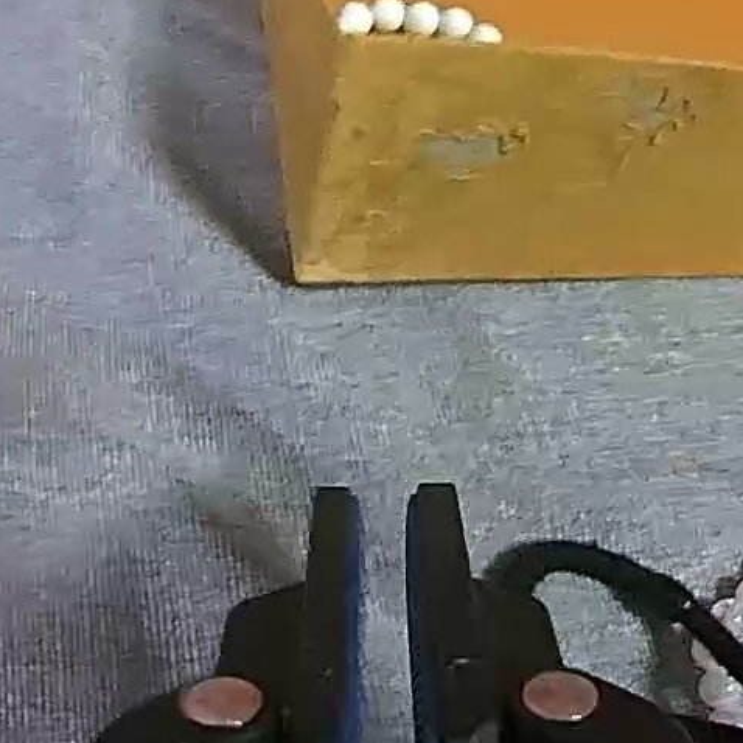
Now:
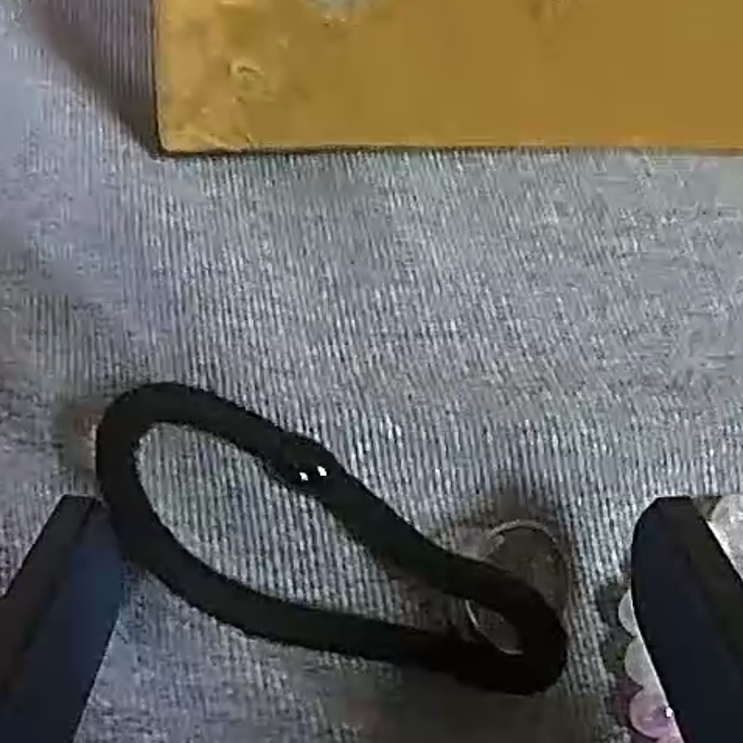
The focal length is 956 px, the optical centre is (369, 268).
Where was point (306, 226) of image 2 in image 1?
[420, 345]
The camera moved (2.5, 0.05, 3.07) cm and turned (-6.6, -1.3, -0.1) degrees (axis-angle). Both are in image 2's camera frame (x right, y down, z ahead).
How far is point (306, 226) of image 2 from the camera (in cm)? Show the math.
Match in image 1: (420, 345)
Lens distortion: small
Corrected for the turn = (420, 345) rotated by (6.6, 1.3, 0.1) degrees = (442, 235)
Parallax in x = 442 − 306 = 136 px
Pixels from centre = 442 − 369 = 73 px
Depth = (focal length × move right − pixels from centre × move ahead) / parallax = (956 × 2.5 − 73 × 3.07) / 136 = (2390 − 224.11) / 136 = 2165.89 / 136 = 15.9 cm
